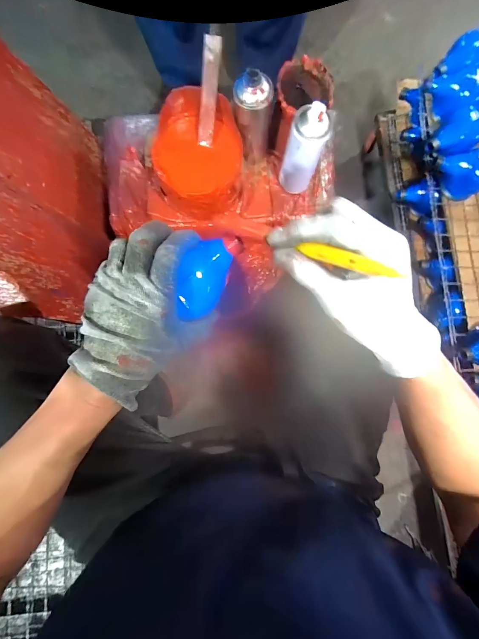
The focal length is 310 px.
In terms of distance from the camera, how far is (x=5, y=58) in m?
0.53

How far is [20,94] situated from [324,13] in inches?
35.79

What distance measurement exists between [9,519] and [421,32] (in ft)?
4.97

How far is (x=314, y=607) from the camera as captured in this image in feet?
0.64

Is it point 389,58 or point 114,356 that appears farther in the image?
point 389,58

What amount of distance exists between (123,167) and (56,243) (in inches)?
7.99

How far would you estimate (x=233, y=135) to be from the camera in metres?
0.55

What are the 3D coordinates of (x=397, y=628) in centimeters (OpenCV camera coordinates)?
(9.4, 18.4, 18.3)

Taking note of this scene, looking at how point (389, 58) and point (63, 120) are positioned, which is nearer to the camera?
point (63, 120)

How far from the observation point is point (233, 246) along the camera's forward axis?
0.29 m

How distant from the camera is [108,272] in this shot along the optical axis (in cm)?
27.2

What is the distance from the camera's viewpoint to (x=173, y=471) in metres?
0.40

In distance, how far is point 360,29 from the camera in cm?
95.7

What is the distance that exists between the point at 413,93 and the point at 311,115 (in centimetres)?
43.9

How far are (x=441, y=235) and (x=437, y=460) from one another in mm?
508

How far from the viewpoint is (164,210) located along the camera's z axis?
0.62m

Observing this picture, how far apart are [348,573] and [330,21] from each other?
1323 millimetres

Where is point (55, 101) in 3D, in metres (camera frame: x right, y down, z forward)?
(-0.384, -0.454, 0.636)

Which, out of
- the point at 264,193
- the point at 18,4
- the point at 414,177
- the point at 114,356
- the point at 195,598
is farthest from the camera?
the point at 18,4

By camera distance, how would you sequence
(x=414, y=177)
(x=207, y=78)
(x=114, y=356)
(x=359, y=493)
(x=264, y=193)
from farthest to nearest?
1. (x=414, y=177)
2. (x=264, y=193)
3. (x=207, y=78)
4. (x=359, y=493)
5. (x=114, y=356)

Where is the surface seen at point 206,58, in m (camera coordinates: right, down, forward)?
(-0.052, -0.410, 0.481)

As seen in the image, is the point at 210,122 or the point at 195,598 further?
the point at 210,122

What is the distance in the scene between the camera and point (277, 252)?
232 millimetres
